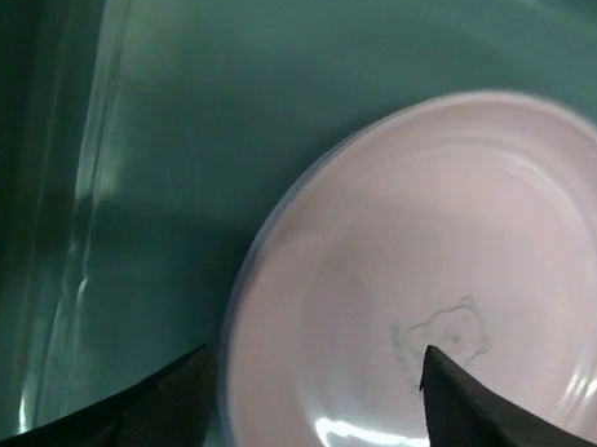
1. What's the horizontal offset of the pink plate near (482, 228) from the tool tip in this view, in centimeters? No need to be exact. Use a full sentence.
Centering the tool tip on the pink plate near (482, 228) calls for a sideways translation of 7 centimeters to the right.
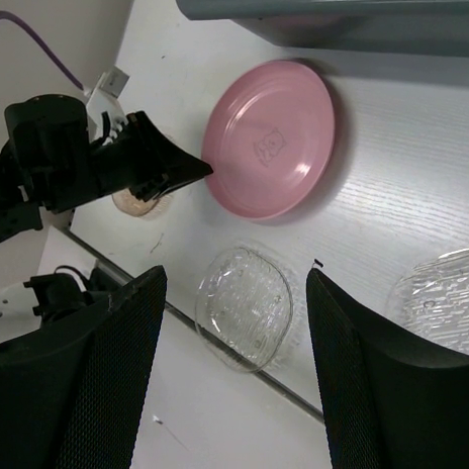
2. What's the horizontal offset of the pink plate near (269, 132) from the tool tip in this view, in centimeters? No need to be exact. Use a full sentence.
Centering the tool tip on the pink plate near (269, 132) calls for a sideways translation of 3 centimeters to the right.
